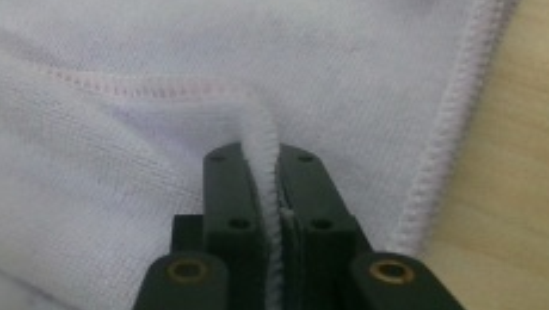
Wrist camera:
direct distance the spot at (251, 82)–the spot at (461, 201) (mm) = 50
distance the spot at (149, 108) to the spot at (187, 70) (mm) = 15
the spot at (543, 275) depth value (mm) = 113
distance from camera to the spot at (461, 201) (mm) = 109
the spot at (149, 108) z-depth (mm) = 112
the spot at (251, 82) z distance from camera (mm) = 116
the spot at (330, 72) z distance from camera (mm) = 115
